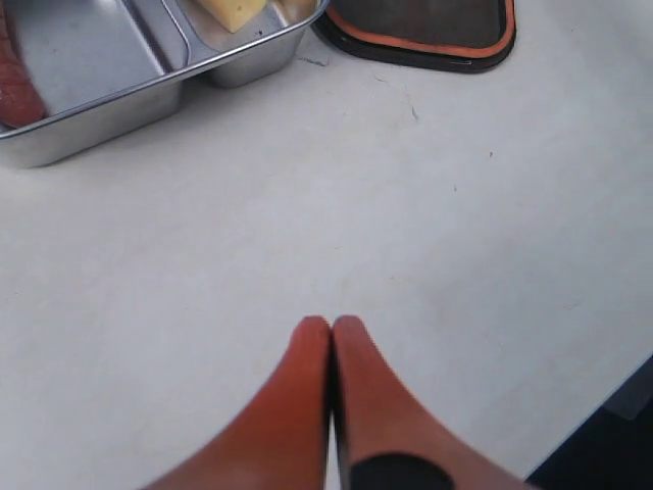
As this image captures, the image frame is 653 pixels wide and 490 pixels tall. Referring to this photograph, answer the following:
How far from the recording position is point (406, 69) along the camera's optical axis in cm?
35.2

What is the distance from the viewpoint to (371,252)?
30.9 cm

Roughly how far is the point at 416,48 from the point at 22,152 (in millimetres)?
246

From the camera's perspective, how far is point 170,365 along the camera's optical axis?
0.266 meters

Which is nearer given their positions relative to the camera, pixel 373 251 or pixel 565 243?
pixel 373 251

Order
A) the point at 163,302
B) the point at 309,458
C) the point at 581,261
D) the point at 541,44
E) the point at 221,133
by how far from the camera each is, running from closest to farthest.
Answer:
the point at 309,458
the point at 163,302
the point at 221,133
the point at 581,261
the point at 541,44

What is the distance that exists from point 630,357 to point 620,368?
0.010 m

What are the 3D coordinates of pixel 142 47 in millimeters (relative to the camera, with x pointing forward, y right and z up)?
(310, -112, 107)

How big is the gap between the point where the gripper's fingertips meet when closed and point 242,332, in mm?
169

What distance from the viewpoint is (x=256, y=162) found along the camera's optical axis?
309mm

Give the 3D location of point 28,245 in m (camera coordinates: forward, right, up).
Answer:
(0.267, -0.156, -0.012)

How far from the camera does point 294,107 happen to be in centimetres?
32.5

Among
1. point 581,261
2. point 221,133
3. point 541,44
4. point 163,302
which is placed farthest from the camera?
point 541,44

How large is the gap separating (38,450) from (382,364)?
0.741 feet

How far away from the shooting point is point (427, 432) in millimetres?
72

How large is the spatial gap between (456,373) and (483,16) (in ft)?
0.836

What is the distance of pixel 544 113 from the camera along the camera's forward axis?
1.207 ft

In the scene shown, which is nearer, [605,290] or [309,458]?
[309,458]

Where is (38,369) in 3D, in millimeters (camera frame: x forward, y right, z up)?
(252, -142, -73)

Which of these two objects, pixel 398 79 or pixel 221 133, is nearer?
pixel 221 133

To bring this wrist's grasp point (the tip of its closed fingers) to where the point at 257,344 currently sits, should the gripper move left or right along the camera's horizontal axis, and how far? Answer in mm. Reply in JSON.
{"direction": "left", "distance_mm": 39}

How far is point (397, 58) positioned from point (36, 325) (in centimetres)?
27.0

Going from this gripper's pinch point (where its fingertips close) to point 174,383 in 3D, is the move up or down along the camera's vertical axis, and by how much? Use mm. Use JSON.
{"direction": "down", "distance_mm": 52}

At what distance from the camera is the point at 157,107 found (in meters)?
0.277

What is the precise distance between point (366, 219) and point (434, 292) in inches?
2.40

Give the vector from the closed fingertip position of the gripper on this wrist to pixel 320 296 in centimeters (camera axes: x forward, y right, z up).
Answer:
(17.4, -0.4, -1.2)

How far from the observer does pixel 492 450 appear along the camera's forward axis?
0.290 metres
